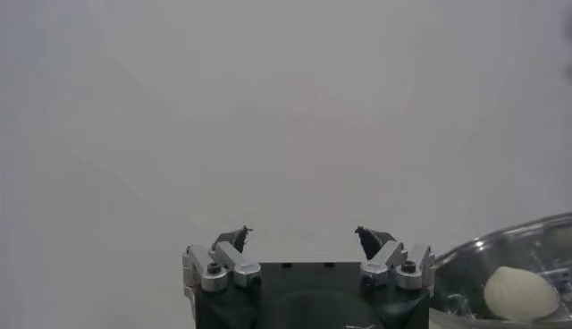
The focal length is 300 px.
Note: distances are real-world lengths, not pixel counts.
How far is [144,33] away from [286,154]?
338mm

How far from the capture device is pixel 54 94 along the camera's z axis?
515 millimetres

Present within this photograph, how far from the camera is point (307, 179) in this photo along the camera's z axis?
54.5 cm

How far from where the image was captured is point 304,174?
0.545 m

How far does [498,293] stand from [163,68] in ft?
2.028

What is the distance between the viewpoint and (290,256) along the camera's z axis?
1.762 ft

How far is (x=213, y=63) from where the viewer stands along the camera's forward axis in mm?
537

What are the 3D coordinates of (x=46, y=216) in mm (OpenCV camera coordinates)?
(-421, 89, 509)

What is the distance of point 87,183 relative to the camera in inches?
20.28

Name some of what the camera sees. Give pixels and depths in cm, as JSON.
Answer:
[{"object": "baozi", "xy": [520, 294], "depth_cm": 35.2}]

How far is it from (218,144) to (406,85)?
0.375 m

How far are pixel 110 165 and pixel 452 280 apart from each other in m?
0.592

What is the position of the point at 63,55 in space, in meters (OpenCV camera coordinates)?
(-0.398, -0.195, 0.517)

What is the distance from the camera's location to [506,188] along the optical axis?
0.580m

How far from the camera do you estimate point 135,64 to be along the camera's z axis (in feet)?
1.726
